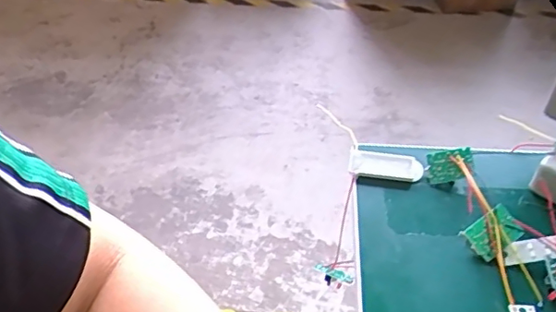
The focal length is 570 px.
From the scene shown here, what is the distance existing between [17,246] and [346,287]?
1029 mm

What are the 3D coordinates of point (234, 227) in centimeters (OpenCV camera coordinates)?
(-10.5, 17.2, 135.9)

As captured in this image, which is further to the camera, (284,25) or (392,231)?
(284,25)

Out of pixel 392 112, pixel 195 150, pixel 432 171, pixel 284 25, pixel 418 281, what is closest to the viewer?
pixel 418 281

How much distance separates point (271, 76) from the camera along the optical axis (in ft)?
5.895

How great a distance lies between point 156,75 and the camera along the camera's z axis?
70.32 inches

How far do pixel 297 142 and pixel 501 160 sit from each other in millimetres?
1091

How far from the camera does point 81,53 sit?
185.3 centimetres

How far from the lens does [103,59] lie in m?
1.830

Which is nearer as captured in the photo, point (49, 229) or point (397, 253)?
point (49, 229)

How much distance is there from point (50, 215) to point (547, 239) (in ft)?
1.067

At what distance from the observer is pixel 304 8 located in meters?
2.101

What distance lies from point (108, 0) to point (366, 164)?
1.929 meters

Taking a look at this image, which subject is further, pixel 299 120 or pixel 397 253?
pixel 299 120

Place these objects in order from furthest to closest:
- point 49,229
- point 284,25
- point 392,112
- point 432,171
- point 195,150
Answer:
point 284,25, point 392,112, point 195,150, point 432,171, point 49,229

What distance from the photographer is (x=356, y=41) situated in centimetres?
192.0

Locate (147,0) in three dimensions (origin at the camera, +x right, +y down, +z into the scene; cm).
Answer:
(-48.9, -58.3, 212.3)

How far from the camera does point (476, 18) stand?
1.969m

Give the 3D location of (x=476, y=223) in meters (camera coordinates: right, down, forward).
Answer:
(0.142, 0.048, 0.405)

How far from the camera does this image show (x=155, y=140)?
5.053 feet

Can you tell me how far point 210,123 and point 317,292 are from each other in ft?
1.995

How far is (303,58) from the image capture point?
186.3 centimetres

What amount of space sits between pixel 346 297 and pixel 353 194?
80.6 cm
